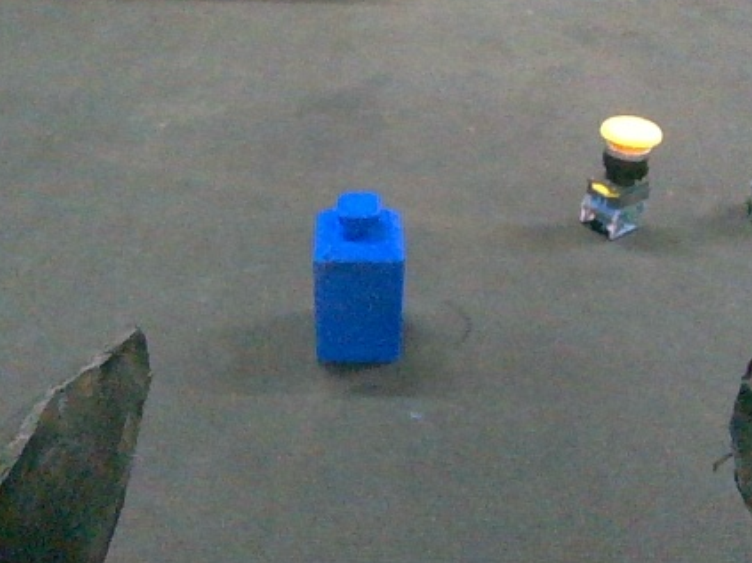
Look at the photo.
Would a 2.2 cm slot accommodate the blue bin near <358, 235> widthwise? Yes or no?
No
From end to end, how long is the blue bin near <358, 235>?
9.6 cm
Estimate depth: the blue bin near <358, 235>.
37.4 cm
